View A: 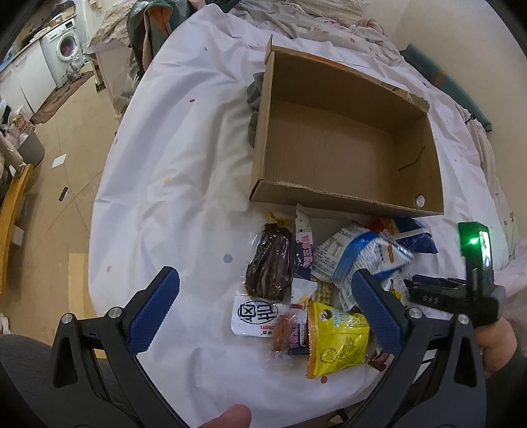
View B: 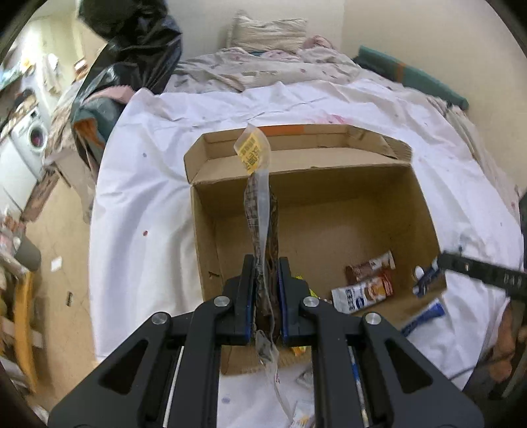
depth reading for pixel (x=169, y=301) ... 24.3 cm
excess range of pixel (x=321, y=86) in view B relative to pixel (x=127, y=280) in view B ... 43.2 cm
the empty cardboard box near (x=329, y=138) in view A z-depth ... 30.4 cm
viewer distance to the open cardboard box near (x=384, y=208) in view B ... 29.4 cm
